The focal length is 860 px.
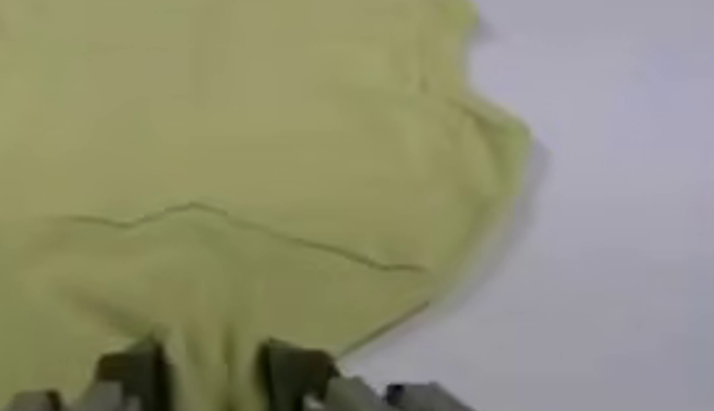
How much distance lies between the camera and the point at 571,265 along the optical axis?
11.77 inches

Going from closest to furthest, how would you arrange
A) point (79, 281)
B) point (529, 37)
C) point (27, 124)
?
point (79, 281) < point (27, 124) < point (529, 37)

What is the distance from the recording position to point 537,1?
520 mm

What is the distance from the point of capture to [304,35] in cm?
42.1

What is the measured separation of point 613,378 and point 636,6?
1.075 ft

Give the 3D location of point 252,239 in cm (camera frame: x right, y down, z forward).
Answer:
(-3.4, 1.1, 26.9)

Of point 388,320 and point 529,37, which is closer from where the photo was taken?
point 388,320

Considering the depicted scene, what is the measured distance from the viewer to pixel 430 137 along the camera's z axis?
0.347 metres

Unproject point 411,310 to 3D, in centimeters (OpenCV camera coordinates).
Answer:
(1.5, 3.1, 26.5)

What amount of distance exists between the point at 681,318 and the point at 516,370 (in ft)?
0.204

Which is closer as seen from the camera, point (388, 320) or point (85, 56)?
point (388, 320)

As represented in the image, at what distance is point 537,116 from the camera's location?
15.43 inches

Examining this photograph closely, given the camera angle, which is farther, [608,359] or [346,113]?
[346,113]

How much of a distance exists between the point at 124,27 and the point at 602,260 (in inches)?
9.69

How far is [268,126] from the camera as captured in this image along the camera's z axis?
344mm

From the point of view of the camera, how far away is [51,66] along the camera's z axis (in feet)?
1.209

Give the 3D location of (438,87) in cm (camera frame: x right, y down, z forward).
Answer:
(3.4, -5.3, 39.3)

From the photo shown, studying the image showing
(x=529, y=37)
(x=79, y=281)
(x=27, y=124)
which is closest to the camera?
(x=79, y=281)

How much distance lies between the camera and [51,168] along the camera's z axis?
0.301 m

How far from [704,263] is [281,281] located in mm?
144

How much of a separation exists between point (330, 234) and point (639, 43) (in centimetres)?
25.9

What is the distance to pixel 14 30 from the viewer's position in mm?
396

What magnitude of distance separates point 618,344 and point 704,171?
0.125 metres
